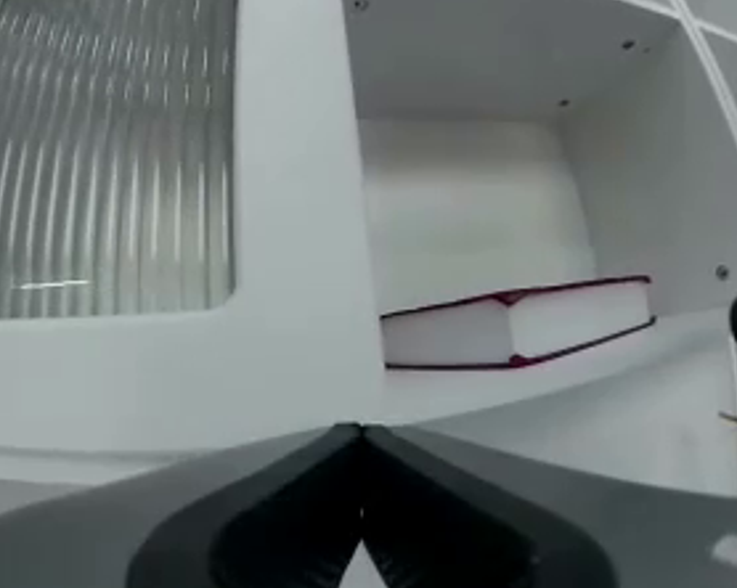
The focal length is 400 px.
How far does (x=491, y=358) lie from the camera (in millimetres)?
247

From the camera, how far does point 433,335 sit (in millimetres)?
296

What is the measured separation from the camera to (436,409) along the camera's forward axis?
198 millimetres

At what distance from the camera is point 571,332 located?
0.863ft

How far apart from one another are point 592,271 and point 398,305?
28.6 centimetres

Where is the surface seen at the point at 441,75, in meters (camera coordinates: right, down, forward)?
(0.082, -0.239, 0.396)

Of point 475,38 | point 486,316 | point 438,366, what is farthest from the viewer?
point 475,38

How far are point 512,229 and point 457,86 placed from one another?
0.193 metres

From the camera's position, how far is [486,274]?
1.566 ft

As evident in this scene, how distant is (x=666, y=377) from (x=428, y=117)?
51.2cm

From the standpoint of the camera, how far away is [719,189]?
322 millimetres

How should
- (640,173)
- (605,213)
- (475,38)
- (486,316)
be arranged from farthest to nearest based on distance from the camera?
1. (605,213)
2. (640,173)
3. (475,38)
4. (486,316)

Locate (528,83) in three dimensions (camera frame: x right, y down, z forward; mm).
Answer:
(197, -251, 426)

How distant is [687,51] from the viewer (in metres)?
0.312

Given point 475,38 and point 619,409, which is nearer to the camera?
point 475,38

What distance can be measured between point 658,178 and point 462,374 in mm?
359

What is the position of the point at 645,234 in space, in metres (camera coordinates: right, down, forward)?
(0.335, -0.065, 0.427)

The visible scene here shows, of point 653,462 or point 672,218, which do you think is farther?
point 653,462

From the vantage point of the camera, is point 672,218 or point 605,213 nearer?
point 672,218

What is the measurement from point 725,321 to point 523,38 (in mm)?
326

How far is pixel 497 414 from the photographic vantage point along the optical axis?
456 millimetres

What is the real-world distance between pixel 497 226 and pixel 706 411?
0.474 m

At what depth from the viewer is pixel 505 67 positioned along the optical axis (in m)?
0.391
